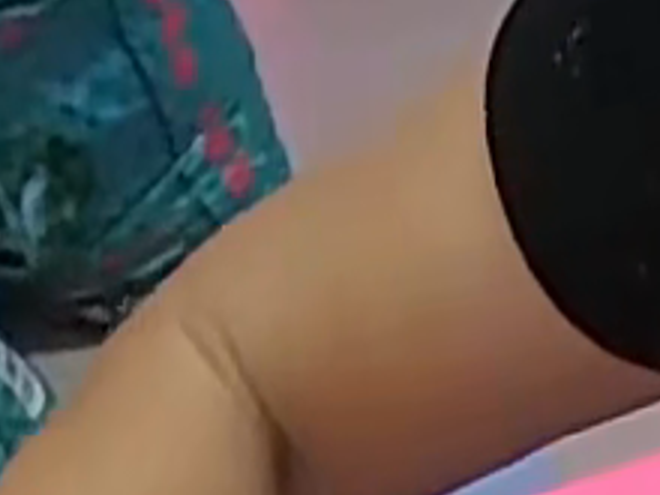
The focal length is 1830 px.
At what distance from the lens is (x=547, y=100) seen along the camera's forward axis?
319 mm

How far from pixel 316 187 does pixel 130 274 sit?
109.5 cm

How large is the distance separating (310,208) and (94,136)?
0.999 m

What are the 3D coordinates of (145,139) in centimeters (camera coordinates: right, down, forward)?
(-14.1, -8.2, 138.8)

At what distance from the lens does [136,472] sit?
37.2 cm

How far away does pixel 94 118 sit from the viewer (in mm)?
1344

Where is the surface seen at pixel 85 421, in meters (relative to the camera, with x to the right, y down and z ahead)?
(-0.049, 0.035, 0.367)

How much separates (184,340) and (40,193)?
3.288 feet

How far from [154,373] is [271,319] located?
26mm

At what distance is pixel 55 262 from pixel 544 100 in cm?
111.6

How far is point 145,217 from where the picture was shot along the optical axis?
1.413 meters

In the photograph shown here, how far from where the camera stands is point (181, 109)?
1403 millimetres

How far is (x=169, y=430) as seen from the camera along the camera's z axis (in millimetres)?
369

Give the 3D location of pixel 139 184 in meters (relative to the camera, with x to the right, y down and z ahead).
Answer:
(-0.145, -0.048, 1.382)

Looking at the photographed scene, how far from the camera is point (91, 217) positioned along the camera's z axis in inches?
54.37

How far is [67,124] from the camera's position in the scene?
4.354 ft

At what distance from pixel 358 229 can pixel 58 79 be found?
97.1cm

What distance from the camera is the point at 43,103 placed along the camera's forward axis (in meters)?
1.305
